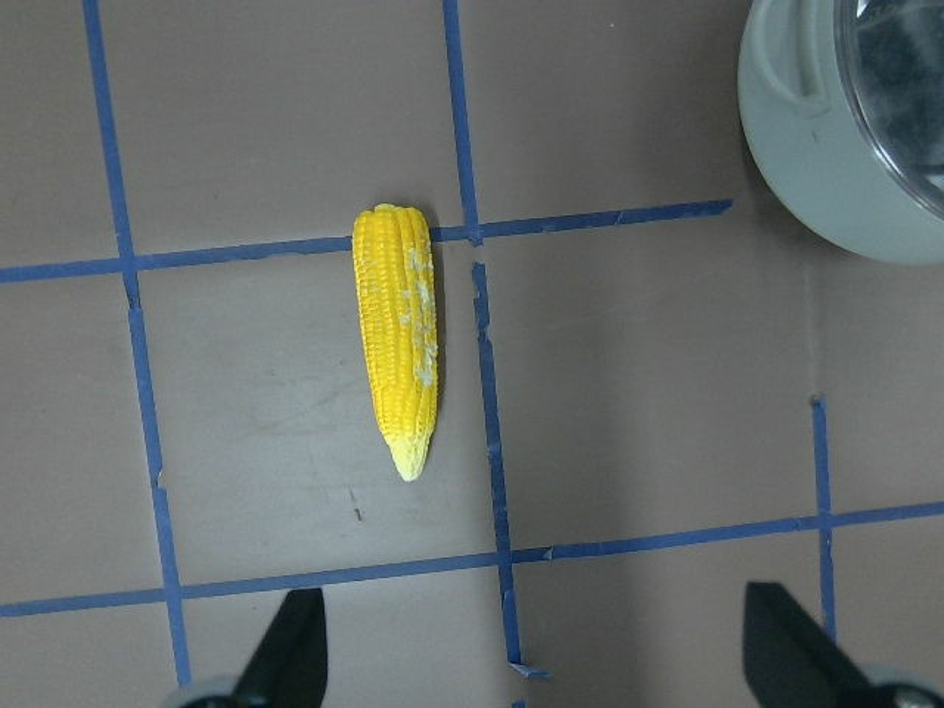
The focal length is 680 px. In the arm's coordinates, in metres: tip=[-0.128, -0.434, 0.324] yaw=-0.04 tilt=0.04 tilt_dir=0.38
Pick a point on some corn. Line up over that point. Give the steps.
Corn: pixel (391, 235)
Going straight down, the gripper lands at: (474, 394)
Error right in the picture ≈ -0.053 m
Error up in the picture ≈ 0.111 m
Picture right, in the arm's axes = (cos(yaw), sin(yaw)) = (cos(-0.04), sin(-0.04)) = (0.999, -0.040)
Picture up, in the arm's axes = (-sin(yaw), cos(yaw)) = (0.040, 0.999)
Move = error right * picture right + error up * picture up = -0.053 * (0.999, -0.040) + 0.111 * (0.040, 0.999) = (-0.049, 0.113) m
Goal = tip + move = (-0.128, -0.434) + (-0.049, 0.113) = (-0.177, -0.321) m
Distance to move = sqrt((-0.049)^2 + 0.113^2) = 0.123 m
Lined up already (within 0.02 m)? 0.123 >= 0.02, so no
